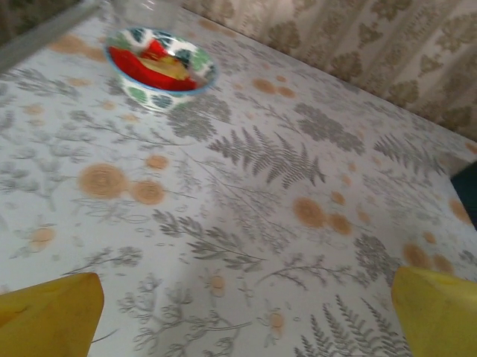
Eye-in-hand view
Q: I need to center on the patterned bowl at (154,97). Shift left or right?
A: left
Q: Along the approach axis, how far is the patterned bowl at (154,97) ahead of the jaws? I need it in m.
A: roughly 0.236m
